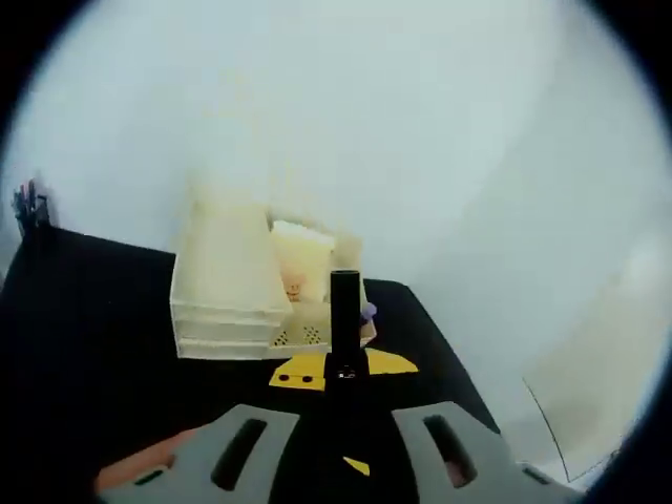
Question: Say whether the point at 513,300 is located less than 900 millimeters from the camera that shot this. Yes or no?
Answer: yes

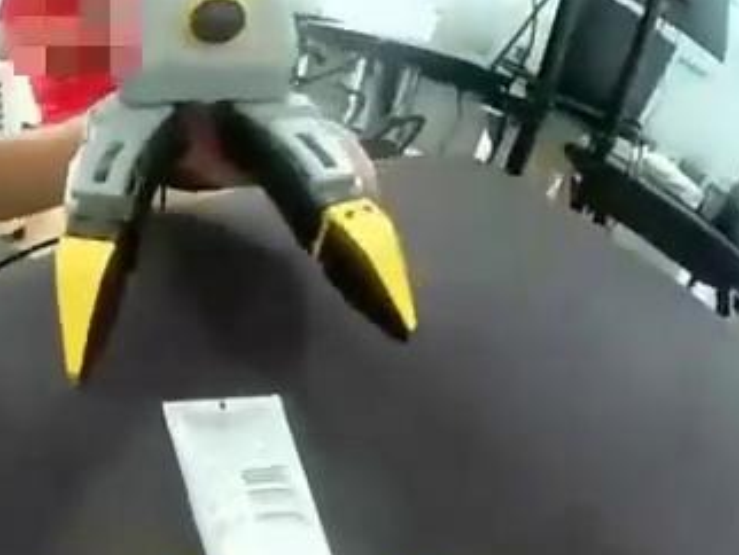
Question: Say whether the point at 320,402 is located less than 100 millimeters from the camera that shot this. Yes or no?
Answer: no

